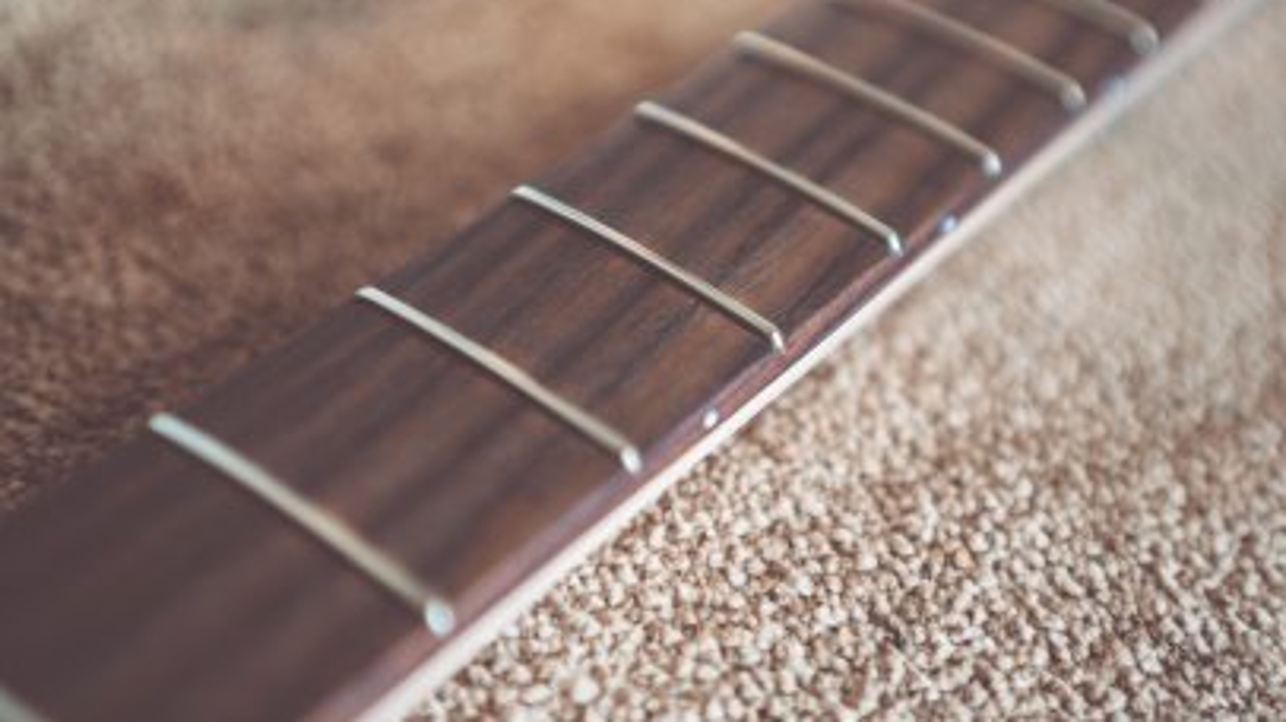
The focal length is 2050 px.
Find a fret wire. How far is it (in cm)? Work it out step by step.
Pixel: (311, 520)
Endpoints: (156, 416), (454, 622)
Size in pixels = √((454 - 156)² + (622 - 416)²) = 362 px
Real size ≈ 4.5 cm
Depth = focal length × real size / size in pixels = 2050 × 4.5 / 362 = 25.5 cm
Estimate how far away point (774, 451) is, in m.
0.316
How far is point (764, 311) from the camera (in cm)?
28.5
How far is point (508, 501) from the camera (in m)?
0.260
